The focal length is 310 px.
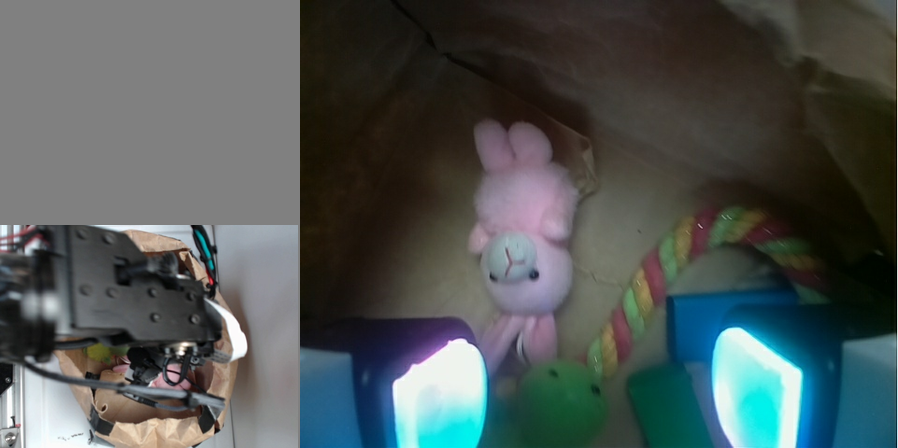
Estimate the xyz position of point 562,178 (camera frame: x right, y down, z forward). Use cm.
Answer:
(-0.9, -2.0, 12.7)

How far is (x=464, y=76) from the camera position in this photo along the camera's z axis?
0.15 meters

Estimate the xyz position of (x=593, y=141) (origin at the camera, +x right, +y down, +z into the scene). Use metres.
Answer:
(0.005, -0.043, 0.153)

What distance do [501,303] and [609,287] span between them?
0.06 metres

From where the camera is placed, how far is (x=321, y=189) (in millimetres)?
130

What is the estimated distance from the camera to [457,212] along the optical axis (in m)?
0.15

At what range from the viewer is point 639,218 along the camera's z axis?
0.16 metres

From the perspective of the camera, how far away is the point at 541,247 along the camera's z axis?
11.7 cm

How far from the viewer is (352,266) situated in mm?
142

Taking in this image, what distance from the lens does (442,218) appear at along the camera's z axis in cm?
14.8

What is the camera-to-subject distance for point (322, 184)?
13.0 centimetres

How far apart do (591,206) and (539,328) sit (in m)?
0.06

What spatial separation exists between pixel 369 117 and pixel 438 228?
2.32 inches

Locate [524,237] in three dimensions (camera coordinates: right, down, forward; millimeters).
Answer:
(-22, 3, 114)

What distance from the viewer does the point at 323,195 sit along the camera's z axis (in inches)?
5.19

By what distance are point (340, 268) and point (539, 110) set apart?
0.408 feet

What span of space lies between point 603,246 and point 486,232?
0.189ft
